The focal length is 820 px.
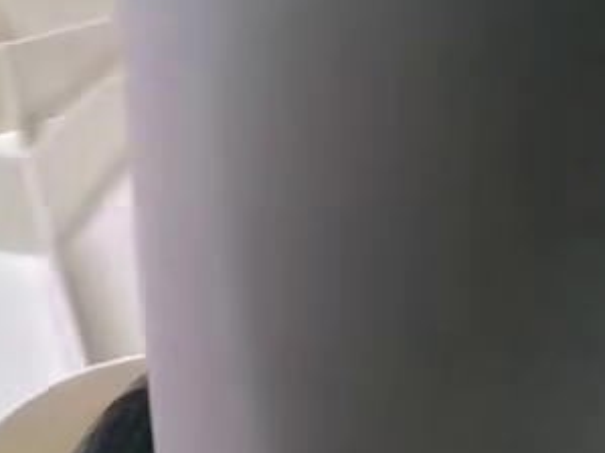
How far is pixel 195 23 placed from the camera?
0.050 meters

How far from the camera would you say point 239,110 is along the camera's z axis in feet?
0.162

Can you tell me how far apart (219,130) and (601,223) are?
23mm

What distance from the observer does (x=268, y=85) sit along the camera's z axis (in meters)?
0.048

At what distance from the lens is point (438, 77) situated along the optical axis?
0.045 m

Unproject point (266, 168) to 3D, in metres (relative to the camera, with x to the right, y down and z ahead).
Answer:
(-0.002, -0.003, 0.050)

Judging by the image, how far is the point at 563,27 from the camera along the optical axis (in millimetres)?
43

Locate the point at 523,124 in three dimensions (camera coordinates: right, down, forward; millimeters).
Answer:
(12, -6, 45)

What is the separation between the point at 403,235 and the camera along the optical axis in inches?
1.91

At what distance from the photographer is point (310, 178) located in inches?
1.93

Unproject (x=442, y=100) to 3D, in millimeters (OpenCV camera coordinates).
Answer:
(8, -7, 46)

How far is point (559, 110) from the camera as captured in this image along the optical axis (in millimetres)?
45

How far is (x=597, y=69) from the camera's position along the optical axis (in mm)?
44

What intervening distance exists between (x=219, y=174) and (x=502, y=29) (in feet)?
0.062
